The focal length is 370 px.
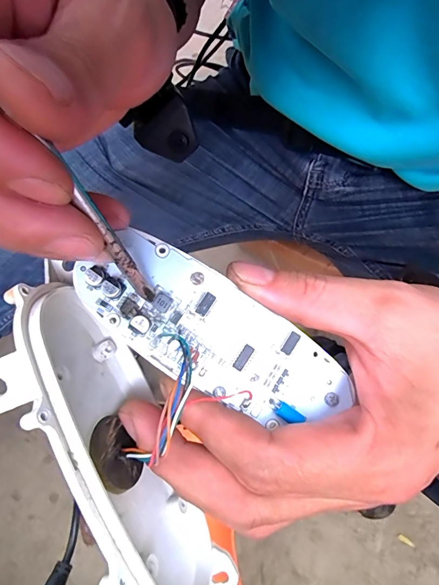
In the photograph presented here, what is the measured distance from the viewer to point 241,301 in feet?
0.457

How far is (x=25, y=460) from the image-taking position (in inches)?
23.96

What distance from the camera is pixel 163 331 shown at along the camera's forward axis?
5.34 inches

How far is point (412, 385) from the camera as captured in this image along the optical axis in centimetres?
12.4

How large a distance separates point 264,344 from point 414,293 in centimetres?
5.7

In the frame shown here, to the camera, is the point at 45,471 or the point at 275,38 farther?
the point at 45,471

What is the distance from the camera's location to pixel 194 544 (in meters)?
0.148

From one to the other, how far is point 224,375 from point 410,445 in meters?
0.063

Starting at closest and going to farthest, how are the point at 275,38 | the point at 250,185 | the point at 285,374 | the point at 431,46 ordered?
the point at 285,374 → the point at 431,46 → the point at 275,38 → the point at 250,185

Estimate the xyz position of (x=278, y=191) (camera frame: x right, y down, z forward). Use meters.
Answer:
(0.059, -0.102, 0.377)

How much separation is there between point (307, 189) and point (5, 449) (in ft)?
2.027

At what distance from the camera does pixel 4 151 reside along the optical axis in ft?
0.274

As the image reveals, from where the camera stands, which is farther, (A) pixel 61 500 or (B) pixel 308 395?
(A) pixel 61 500

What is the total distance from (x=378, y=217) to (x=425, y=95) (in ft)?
0.436

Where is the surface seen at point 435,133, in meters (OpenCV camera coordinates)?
(0.138, -0.102, 0.239)

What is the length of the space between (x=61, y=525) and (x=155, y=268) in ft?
2.009

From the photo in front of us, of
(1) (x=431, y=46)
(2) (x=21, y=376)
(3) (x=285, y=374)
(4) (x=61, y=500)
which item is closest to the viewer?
(2) (x=21, y=376)

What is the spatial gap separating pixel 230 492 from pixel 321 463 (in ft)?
0.103

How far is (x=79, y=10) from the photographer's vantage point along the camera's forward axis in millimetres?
100

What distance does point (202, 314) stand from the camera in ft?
0.449

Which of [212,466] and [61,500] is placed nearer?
[212,466]

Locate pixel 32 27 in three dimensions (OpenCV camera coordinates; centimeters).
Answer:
(-5.1, -7.1, 10.1)

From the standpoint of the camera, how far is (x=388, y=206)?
13.45 inches
